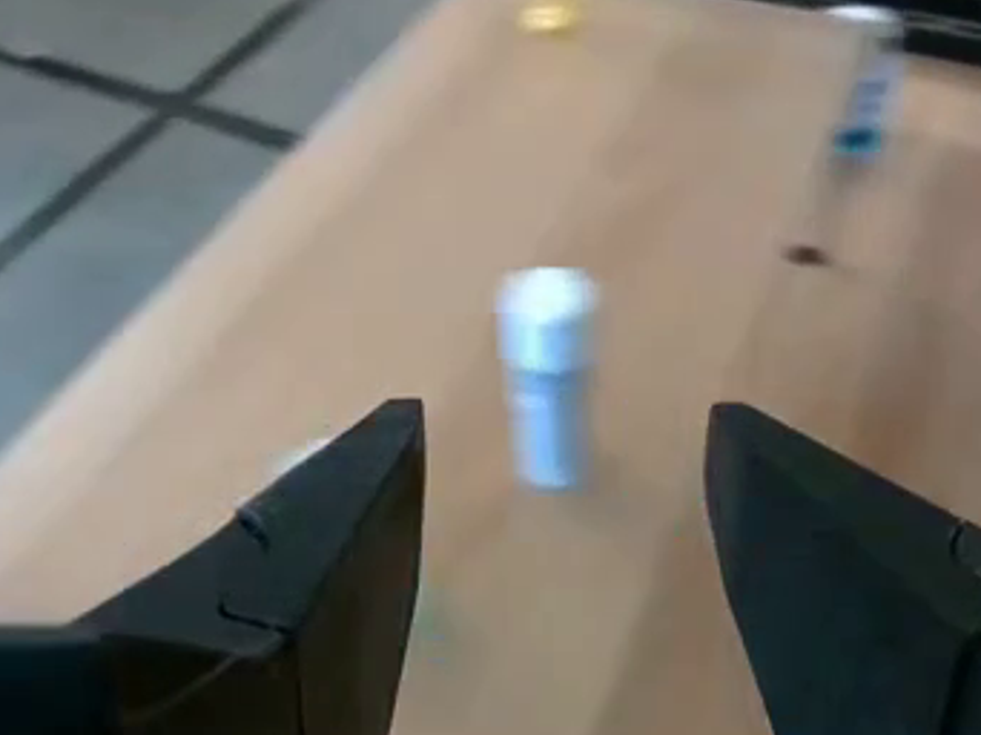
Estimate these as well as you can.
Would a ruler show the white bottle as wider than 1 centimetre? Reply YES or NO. YES
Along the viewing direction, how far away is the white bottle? 22 centimetres
